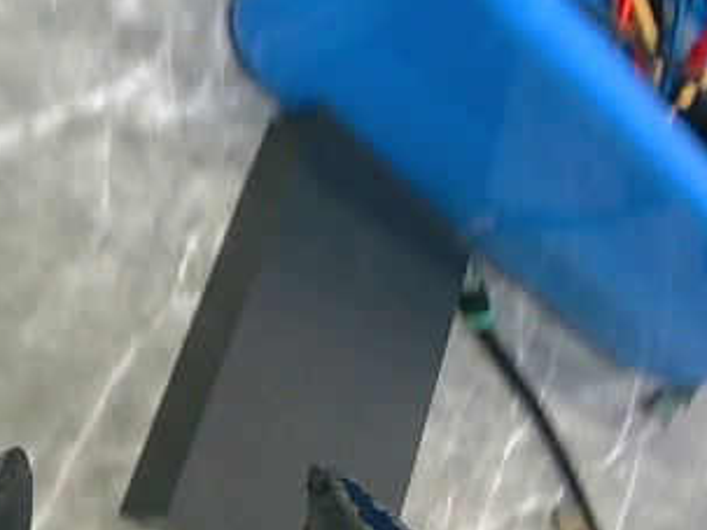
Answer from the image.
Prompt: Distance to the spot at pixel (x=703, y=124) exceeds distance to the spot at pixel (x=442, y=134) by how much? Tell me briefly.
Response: Roughly 0.187 meters farther from the camera.

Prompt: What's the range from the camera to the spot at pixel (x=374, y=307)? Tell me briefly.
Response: Roughly 0.338 meters from the viewpoint.

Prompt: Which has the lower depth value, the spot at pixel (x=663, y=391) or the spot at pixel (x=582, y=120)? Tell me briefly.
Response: Should be the spot at pixel (x=582, y=120).

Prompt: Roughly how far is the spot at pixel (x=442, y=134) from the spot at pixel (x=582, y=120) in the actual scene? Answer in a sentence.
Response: It's about 0.053 meters.

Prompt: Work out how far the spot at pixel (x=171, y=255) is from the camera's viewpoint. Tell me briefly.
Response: Around 0.303 meters.

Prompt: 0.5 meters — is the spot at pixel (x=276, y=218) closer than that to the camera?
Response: Yes.

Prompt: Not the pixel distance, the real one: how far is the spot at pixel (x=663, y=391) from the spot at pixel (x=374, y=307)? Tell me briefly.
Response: Roughly 0.284 meters in a straight line.

